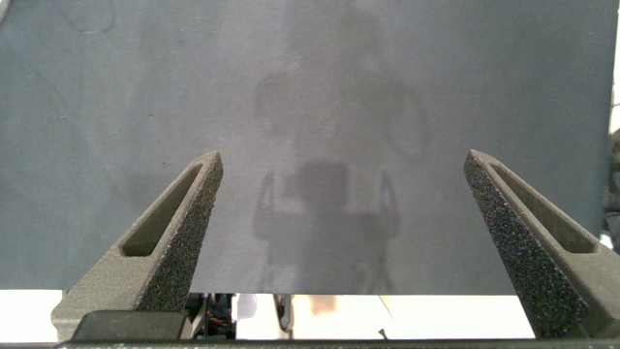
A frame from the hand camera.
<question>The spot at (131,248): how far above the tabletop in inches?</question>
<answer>around 8.1 inches</answer>
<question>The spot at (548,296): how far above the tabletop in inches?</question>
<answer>around 8.4 inches</answer>
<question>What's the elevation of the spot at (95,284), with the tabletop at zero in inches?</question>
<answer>around 8.6 inches</answer>
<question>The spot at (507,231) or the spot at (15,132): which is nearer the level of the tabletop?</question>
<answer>the spot at (15,132)</answer>
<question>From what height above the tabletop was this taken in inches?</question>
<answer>around 11.3 inches</answer>
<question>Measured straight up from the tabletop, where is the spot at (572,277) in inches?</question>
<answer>around 8.7 inches</answer>
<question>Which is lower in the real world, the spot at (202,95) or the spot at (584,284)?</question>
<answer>the spot at (202,95)</answer>
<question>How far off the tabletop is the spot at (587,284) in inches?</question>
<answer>around 8.8 inches</answer>
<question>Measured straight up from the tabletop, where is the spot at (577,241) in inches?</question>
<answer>around 8.2 inches</answer>
